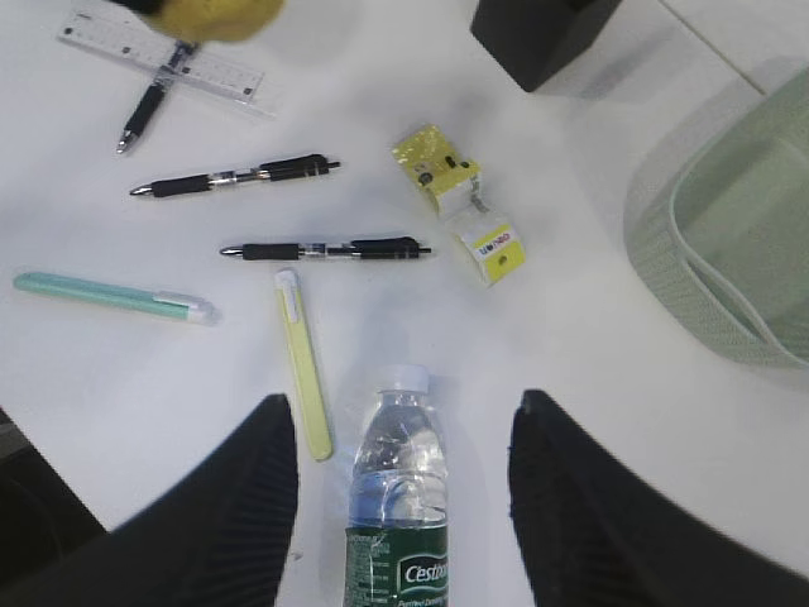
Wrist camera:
Relative to the claw's center line in the wrist camera, how far up or down is the dark green label?
A. up by 21 cm B. down by 21 cm
Answer: B
distance gripper fingertips→the pale yellow knife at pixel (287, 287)?
A. 83 cm B. 135 cm C. 51 cm D. 31 cm
Answer: D
The dark green label: how far in front of the fingers, along the direction the hand points?
A. 7 cm B. 15 cm
Answer: B
